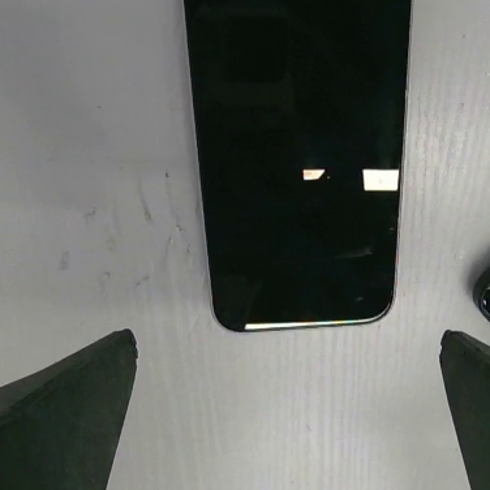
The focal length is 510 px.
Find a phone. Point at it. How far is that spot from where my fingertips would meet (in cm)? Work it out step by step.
Where the fingertips would meet: pixel (287, 342), depth ≈ 14.9 cm
Phone: pixel (300, 46), depth ≈ 15.7 cm
Forward = object depth − fingertip depth = 15.7 − 14.9 = 0.8 cm
Right of the fingertips ≈ 0.4 cm
Down from the fingertips ≈ -9.0 cm
Total distance = √(forward² + right² + down²) = √(0.8² + 0.4² + (-9.0)²) = 9.0 cm
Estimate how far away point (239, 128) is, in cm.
16.6
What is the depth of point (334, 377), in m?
0.22
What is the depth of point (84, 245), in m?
0.19
